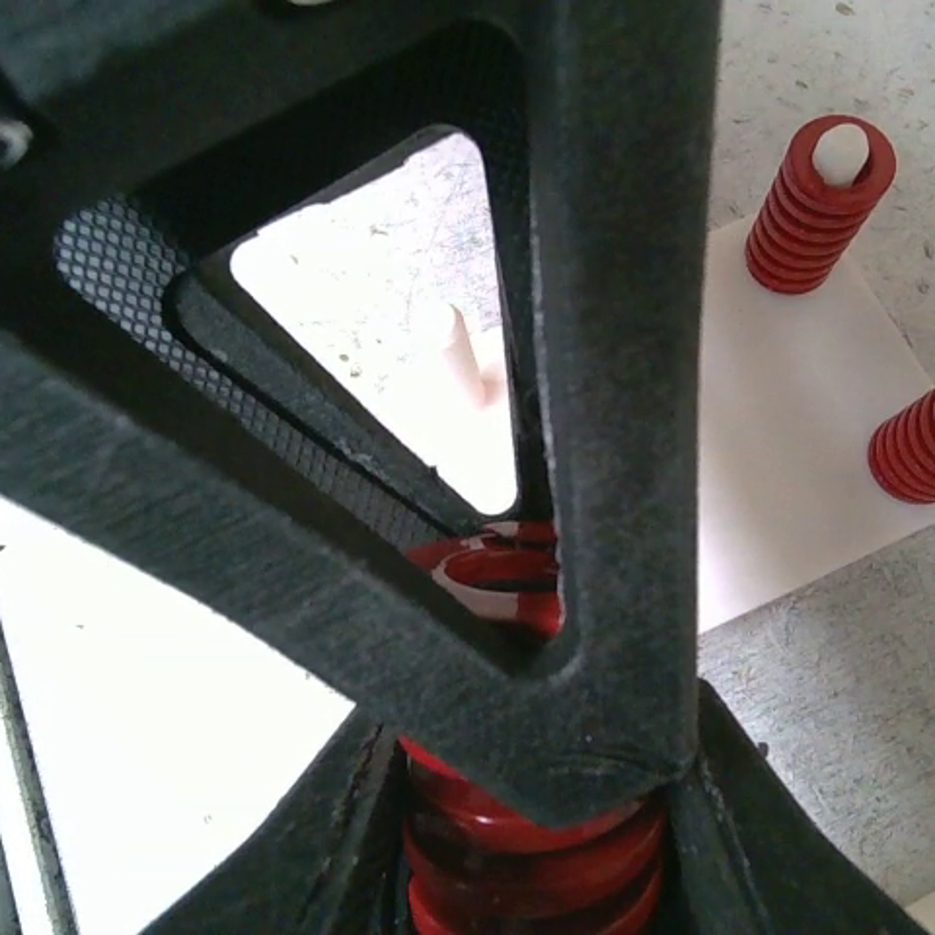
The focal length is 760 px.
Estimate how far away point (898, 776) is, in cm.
22.5
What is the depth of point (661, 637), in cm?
6.1
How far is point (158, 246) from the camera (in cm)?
8.9
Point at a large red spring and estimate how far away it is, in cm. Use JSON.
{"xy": [811, 219], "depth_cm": 21.5}
